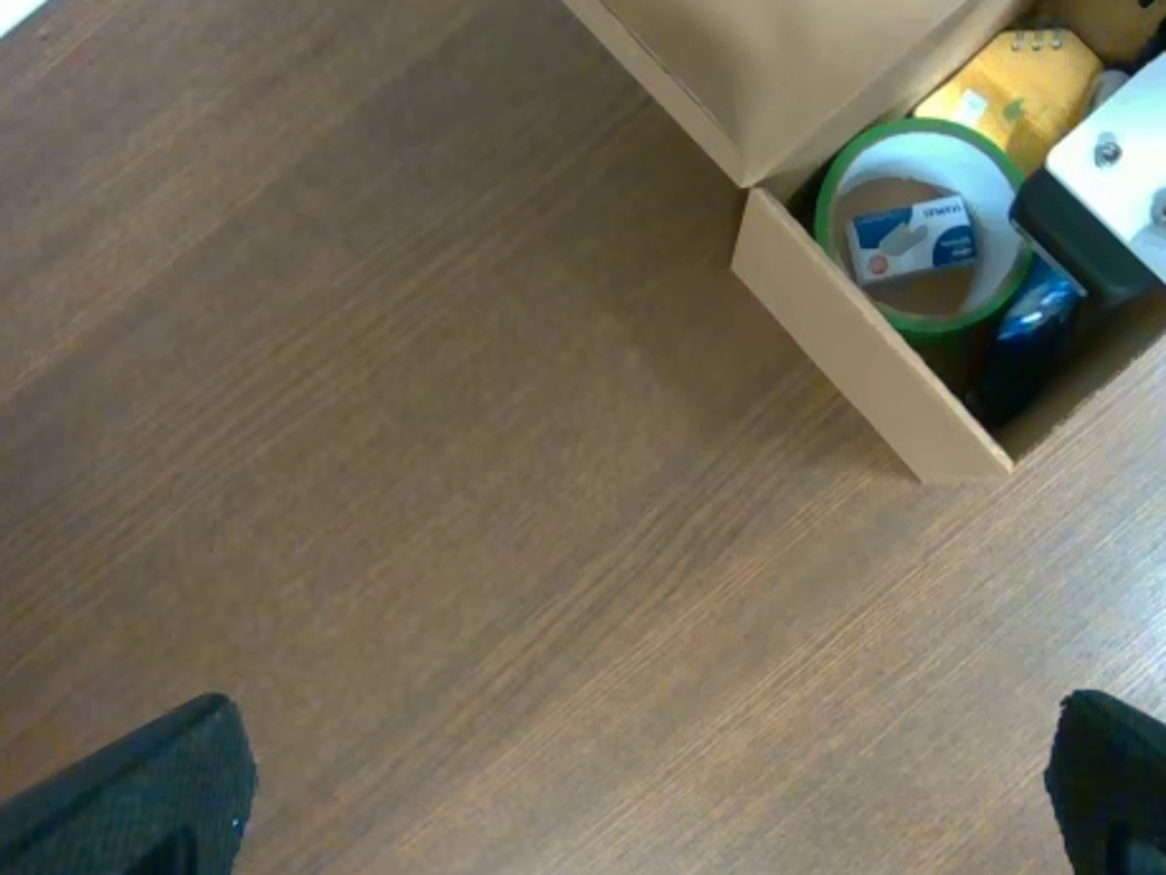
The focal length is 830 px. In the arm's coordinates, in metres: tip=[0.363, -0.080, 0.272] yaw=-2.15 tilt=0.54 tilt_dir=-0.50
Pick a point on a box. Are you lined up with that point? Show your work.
Box: at (774, 64)
Where the gripper would land: (687, 570)
Gap right in the image ≈ 0.030 m
Gap up in the image ≈ 0.184 m
Image right, in the arm's axes = (cos(yaw), sin(yaw)) = (cos(-2.15), sin(-2.15)) = (-0.547, -0.837)
Image up, in the arm's axes = (-sin(yaw), cos(yaw)) = (0.837, -0.547)
Move = gap right · image right + gap up · image up = 0.030 · (-0.547, -0.837) + 0.184 · (0.837, -0.547) = (0.138, -0.126) m
Goal = tip + move = (0.363, -0.080) + (0.138, -0.126) = (0.501, -0.206) m
Distance to move = √(0.138² + (-0.126)²) = 0.187 m
Lined up (within 0.02 m)? 0.187 ≥ 0.02, so no
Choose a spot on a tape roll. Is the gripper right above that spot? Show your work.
Tape roll: at (931, 153)
Where the gripper would land: (687, 570)
Gap right in the image ≈ 0.104 m
Gap up in the image ≈ 0.181 m
Image right, in the arm's axes = (cos(yaw), sin(yaw)) = (cos(-2.15), sin(-2.15)) = (-0.547, -0.837)
Image up, in the arm's axes = (-sin(yaw), cos(yaw)) = (0.837, -0.547)
Move = gap right · image right + gap up · image up = 0.104 · (-0.547, -0.837) + 0.181 · (0.837, -0.547) = (0.095, -0.186) m
Goal = tip + move = (0.363, -0.080) + (0.095, -0.186) = (0.458, -0.266) m
Distance to move = √(0.095² + (-0.186)²) = 0.209 m
Lined up (within 0.02 m)? 0.209 ≥ 0.02, so no
